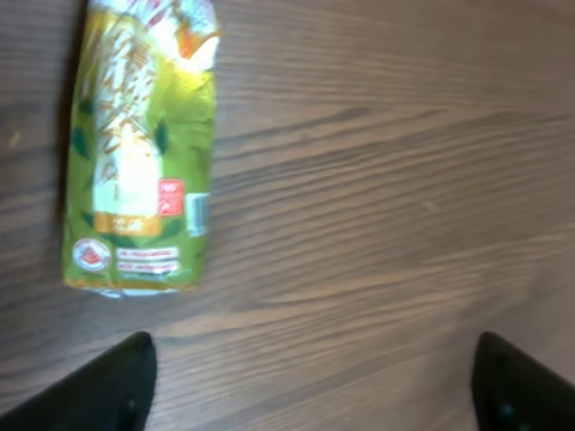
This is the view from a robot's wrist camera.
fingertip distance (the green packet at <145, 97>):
4.8 inches.
